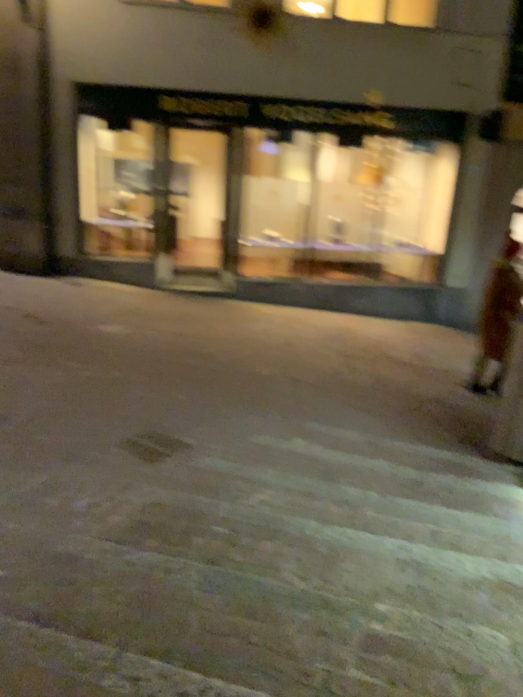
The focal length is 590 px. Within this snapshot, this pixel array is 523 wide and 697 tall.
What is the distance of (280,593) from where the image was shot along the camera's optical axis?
2.30 meters

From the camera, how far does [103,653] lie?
6.09 ft

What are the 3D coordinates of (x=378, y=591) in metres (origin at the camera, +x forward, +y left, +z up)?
(2.38, -0.48, -1.02)

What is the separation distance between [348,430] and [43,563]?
2927 millimetres

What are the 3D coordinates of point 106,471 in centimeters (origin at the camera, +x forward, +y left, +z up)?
(337, 89, -75)

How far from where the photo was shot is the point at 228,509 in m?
3.06

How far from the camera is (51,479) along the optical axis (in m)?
3.17

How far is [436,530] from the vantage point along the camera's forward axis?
306 centimetres

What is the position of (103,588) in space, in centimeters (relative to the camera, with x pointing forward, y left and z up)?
(224, 60, -95)

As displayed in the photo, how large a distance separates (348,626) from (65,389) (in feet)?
10.2

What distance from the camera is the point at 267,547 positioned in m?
2.67

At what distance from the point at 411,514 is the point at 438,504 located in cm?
33

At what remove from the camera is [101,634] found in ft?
6.43

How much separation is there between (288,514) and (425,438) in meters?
2.23

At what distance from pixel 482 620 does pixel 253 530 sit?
1.07 meters

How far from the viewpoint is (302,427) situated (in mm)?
4707

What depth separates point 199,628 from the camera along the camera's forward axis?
2.05 meters
